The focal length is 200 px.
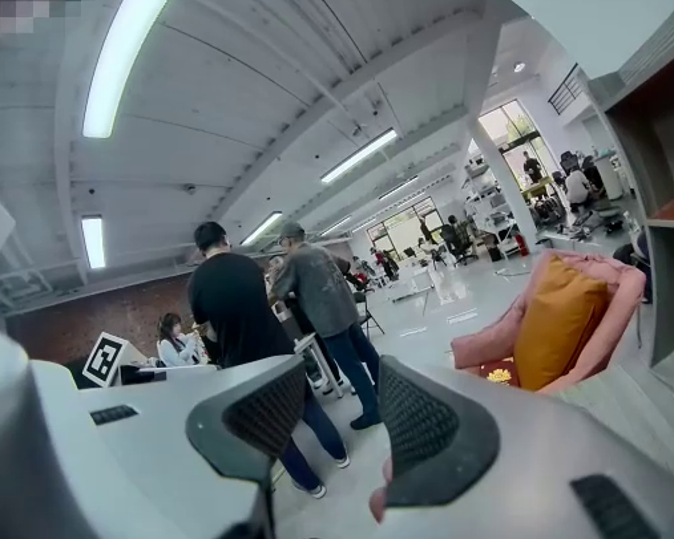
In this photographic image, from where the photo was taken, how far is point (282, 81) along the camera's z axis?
131.6cm

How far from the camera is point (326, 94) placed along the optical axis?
55.65 inches

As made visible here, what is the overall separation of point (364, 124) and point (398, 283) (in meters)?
3.360

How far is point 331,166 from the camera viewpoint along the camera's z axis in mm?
3203

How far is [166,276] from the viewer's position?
351.5cm

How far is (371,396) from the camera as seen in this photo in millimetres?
1372

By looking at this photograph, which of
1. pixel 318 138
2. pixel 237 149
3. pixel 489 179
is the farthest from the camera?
pixel 489 179

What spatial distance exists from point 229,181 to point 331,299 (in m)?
2.211

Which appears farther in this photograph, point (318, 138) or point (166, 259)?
point (166, 259)

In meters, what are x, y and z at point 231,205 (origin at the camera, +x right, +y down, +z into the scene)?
(-1.506, -0.907, 2.597)

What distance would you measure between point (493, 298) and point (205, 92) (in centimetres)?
386.6

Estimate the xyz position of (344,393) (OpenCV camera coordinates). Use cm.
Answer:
(8.1, 136.2, 200.8)

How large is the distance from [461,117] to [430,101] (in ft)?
2.805

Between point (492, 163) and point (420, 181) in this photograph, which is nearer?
point (492, 163)

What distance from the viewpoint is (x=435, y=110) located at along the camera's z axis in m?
2.505

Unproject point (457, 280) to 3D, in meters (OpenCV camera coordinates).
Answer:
(2.471, 0.253, 3.717)

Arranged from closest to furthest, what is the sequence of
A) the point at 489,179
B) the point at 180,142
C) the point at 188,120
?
the point at 188,120 → the point at 180,142 → the point at 489,179

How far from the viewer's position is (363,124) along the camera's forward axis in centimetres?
234.1

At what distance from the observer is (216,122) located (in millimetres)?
1443

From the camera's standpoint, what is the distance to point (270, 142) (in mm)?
2051

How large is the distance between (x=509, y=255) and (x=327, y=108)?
4168 millimetres

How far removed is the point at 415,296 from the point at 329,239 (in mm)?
2722

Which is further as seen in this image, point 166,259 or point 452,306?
point 166,259
